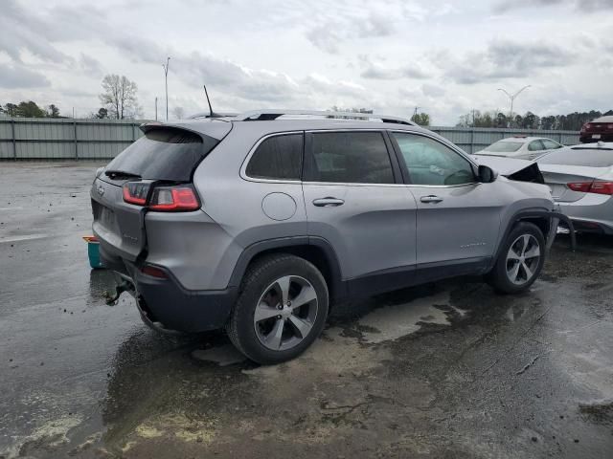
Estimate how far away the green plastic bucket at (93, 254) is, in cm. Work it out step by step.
Edge pixels: (89, 235), (98, 269)
Actual span ~ 39.2 cm
Span in pixels = sqrt((98 - 89)**2 + (269 - 235)**2) = 35 px
Focal length ~ 520 px
Depth = focal length * actual span / span in pixels = 520 * 39.2 / 35 = 582.4 cm
